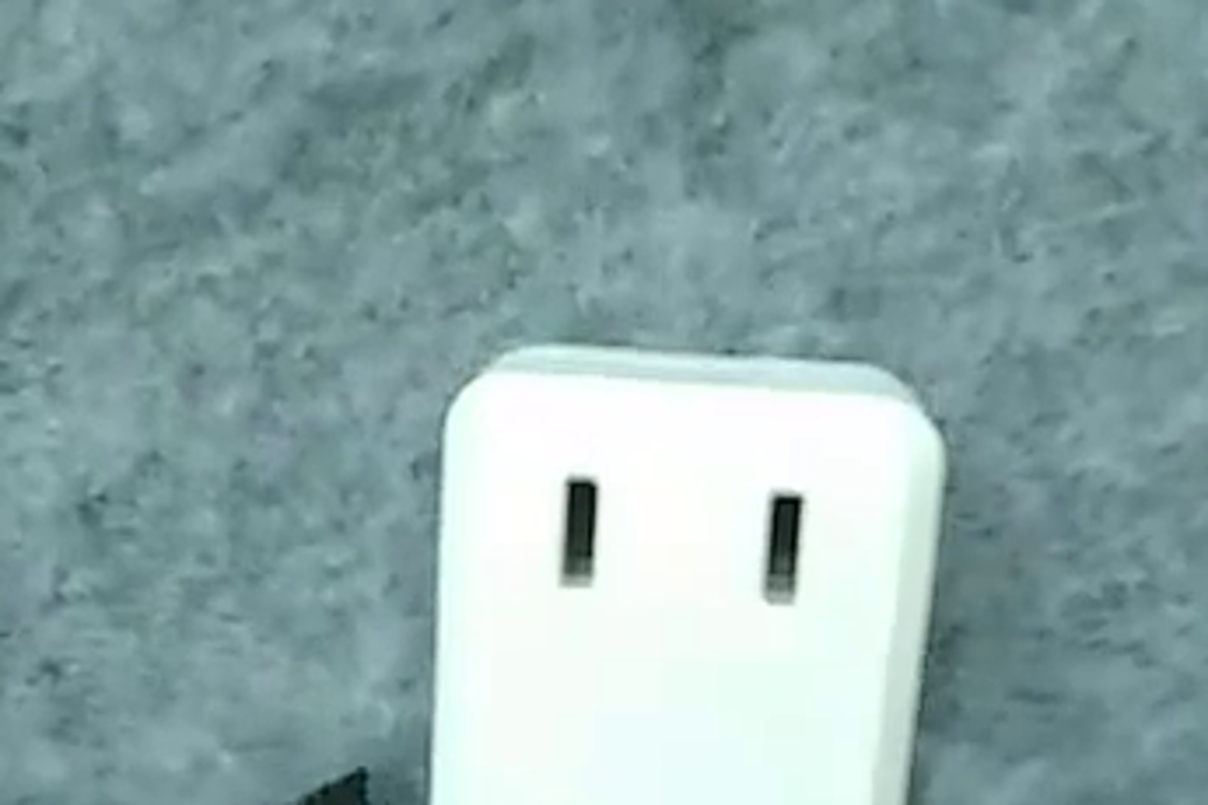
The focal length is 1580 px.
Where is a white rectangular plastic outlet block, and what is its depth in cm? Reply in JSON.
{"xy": [684, 544], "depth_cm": 9.9}
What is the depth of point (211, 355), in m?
0.111
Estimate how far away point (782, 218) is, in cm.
10.6
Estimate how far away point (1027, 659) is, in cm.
11.4
